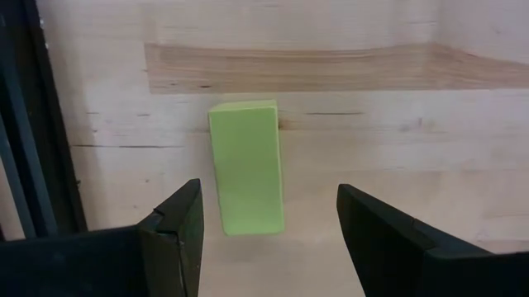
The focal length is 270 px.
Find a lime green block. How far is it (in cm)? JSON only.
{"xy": [246, 167], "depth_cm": 11.8}
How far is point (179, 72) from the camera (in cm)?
13.3
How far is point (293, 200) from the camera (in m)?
0.148
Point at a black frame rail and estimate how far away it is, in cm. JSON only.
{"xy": [34, 124], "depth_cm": 12.7}
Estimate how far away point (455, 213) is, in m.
0.147
